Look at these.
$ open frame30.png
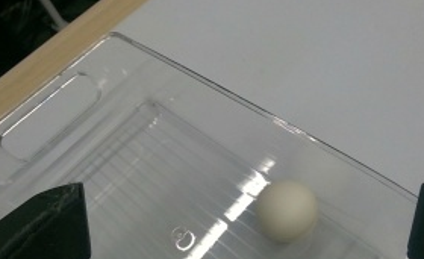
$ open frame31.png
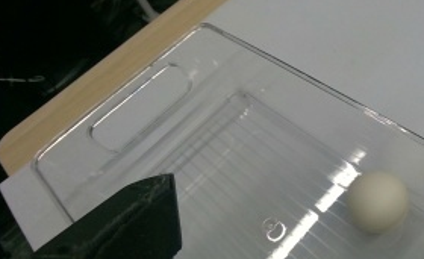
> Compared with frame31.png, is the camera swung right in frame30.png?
yes
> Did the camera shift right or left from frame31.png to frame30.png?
right
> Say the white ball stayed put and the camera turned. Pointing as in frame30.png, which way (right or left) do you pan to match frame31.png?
left
